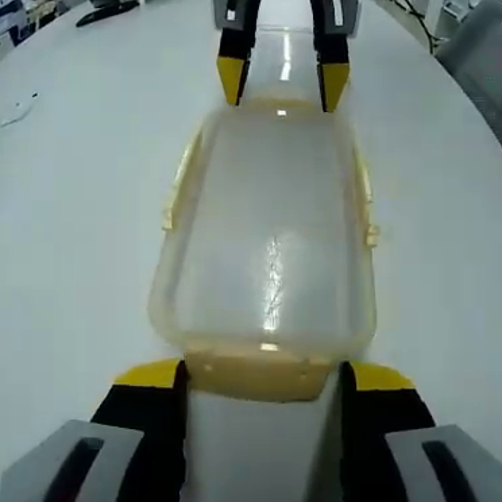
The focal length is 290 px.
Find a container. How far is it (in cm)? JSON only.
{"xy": [262, 294], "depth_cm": 14.0}
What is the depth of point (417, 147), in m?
0.201
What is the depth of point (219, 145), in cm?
19.4
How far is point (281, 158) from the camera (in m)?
0.188
